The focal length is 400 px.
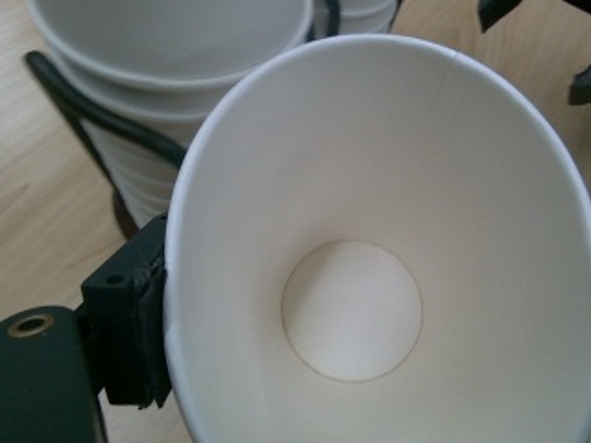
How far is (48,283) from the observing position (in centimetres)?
22.5

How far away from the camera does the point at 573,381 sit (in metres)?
0.069

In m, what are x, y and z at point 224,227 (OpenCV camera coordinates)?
(-0.016, 0.001, 0.091)

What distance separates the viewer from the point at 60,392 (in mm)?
52

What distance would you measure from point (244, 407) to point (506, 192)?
74mm

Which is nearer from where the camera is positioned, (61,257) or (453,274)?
(453,274)

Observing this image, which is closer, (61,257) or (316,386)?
(316,386)

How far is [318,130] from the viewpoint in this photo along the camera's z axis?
0.331ft

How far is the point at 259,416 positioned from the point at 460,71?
0.086m

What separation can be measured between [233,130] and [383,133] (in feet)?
0.141

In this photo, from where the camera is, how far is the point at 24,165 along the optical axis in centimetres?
25.8

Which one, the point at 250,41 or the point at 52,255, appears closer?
the point at 250,41

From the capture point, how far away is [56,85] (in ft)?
0.406

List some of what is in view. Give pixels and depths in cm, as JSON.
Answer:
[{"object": "paper cup", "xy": [377, 277], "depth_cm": 15.9}]

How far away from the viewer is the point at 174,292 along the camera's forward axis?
2.84 inches

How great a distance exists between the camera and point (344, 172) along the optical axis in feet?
0.401

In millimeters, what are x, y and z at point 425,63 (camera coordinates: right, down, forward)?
(29, -35, 87)

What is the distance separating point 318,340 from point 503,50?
1.189 feet
